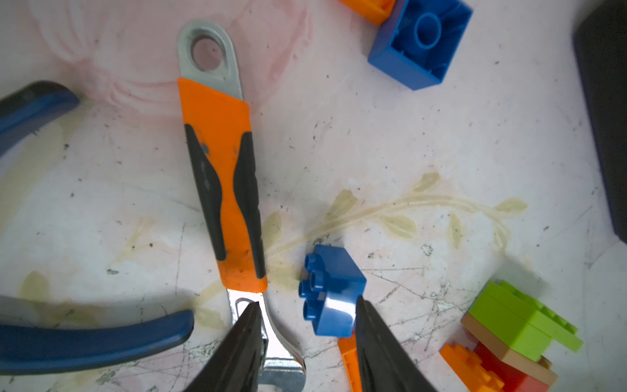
**In the wrist image, what vertical offset does the wrench have from the end effector's pointing axis? Use a full sentence.**
In the end effector frame, the vertical misalignment between the approach axis and the wrench is 51 mm up.

**Along the gripper's pointing direction, how far is the fingertip plane from the wrench? Use a full sentence.**
Moving straight along its axis, the tool tip reaches the level of the wrench after 29 mm.

**Is the wrench leftwards compared to the claw? (Y/N)**
Y.

**Are the gripper fingertips closer than 10 mm to the blue brick? (Y/N)**
N.

